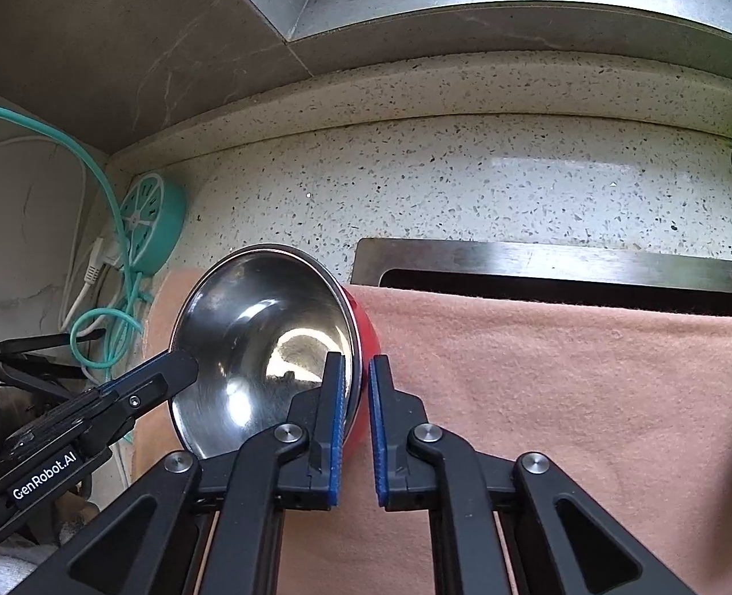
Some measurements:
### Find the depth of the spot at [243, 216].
It's roughly 27.6 cm from the lens.

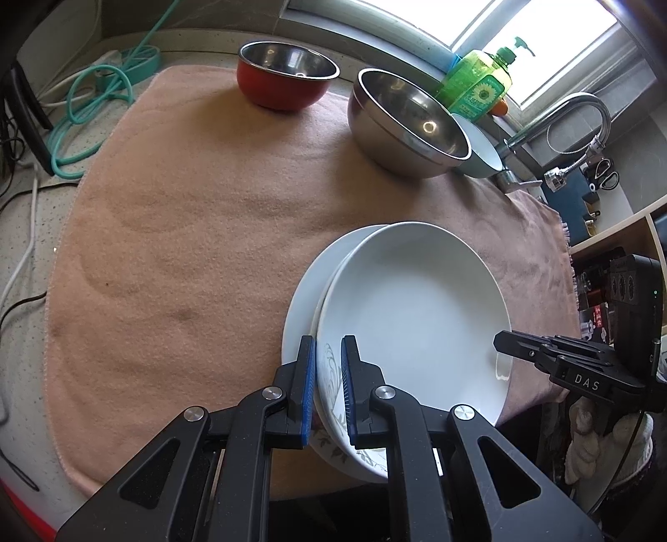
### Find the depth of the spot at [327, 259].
It's roughly 16.0 cm from the lens.

